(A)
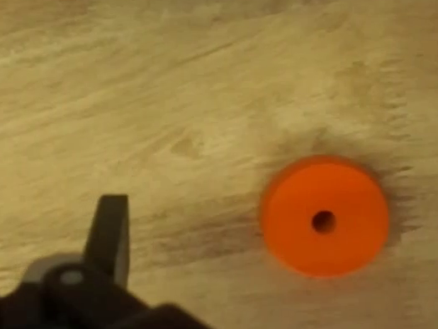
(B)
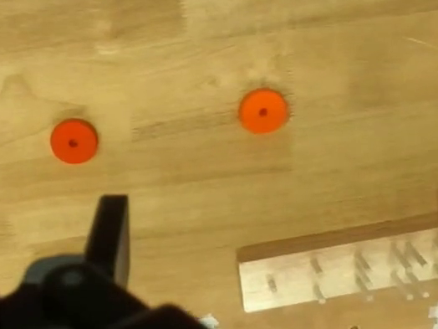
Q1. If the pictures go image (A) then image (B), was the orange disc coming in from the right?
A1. yes

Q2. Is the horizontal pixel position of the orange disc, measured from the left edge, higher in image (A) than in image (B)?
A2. yes

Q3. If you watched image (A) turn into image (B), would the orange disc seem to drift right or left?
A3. left

